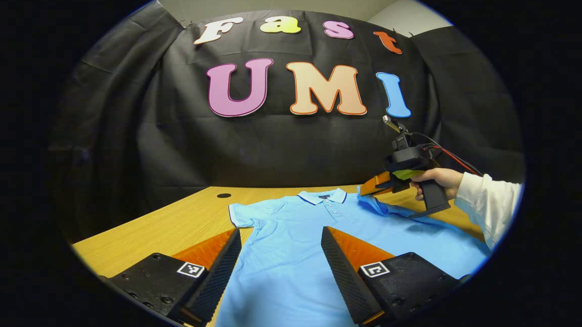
**Question:** how far between the spot at column 270, row 283 and the spot at column 206, row 97
a. 123.0cm
b. 74.0cm
**Answer:** b. 74.0cm

**Question:** From the camera's point of view, how much farther is the spot at column 319, row 142 than the spot at column 191, row 213?
a. 49.5cm
b. 28.8cm
**Answer:** b. 28.8cm

**Question:** What's the depth to the spot at column 206, row 97?
a. 20.2cm
b. 34.3cm
c. 58.3cm
**Answer:** c. 58.3cm

**Question:** which is nearer, the spot at column 259, row 134 or the spot at column 270, row 283
a. the spot at column 259, row 134
b. the spot at column 270, row 283
**Answer:** b. the spot at column 270, row 283

**Question:** Judging from the image, how far is the spot at column 191, row 213 from the spot at column 319, row 142?
a. 25.0cm
b. 52.6cm
**Answer:** b. 52.6cm

**Question:** Give me the range from the camera to the spot at column 255, row 47.
a. 36.0cm
b. 57.3cm
**Answer:** b. 57.3cm

